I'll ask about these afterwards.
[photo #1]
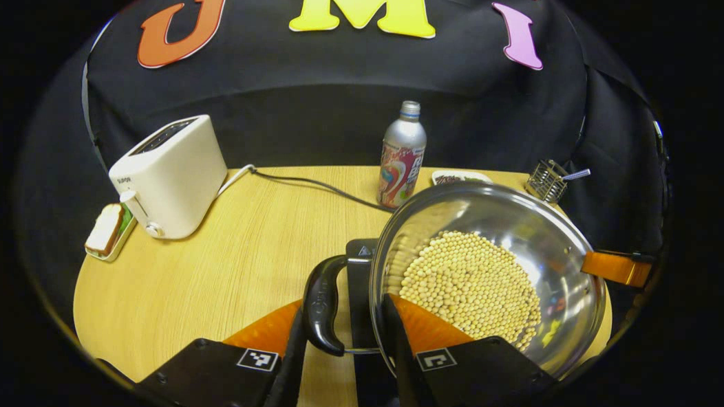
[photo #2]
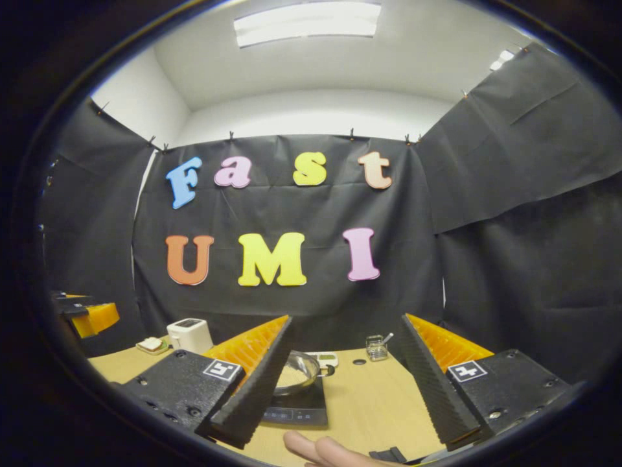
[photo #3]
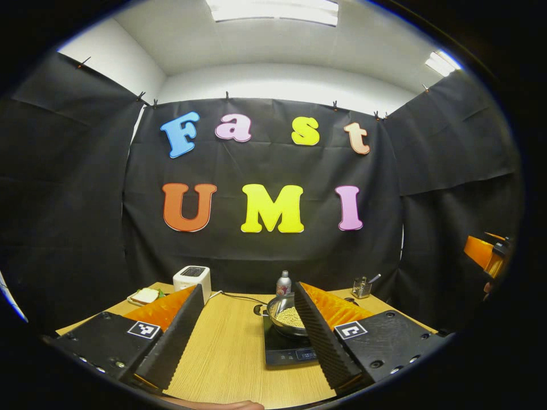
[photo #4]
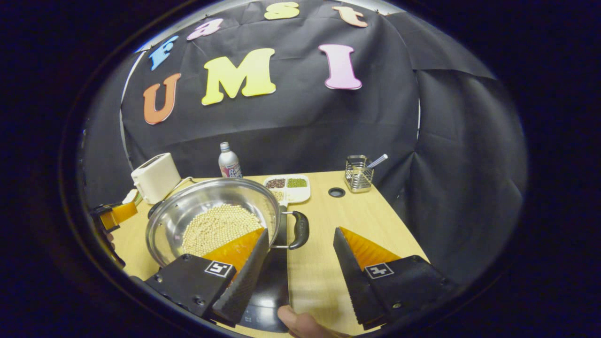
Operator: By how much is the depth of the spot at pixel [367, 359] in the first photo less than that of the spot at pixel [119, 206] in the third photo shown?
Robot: 59 cm.
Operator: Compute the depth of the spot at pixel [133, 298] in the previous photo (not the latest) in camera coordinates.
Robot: 43 cm.
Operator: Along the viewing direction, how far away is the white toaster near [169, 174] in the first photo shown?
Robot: 20 cm.
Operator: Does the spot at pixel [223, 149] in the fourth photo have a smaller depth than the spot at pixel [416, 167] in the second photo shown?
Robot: Yes.
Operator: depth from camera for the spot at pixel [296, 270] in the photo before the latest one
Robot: 91 cm.
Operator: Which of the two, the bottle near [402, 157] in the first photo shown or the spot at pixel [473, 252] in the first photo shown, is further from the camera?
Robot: The bottle near [402, 157] in the first photo shown.
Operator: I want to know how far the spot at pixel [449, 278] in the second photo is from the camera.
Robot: 88 cm.
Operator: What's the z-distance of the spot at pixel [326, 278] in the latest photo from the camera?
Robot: 20 cm.
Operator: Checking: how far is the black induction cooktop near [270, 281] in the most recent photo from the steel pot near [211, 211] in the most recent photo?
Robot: 22 cm.
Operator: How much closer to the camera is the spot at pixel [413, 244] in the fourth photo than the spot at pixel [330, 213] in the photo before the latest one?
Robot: 74 cm.
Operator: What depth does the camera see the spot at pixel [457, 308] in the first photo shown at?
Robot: 16 cm.
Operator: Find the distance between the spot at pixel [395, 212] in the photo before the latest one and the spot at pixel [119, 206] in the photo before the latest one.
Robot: 165 cm.
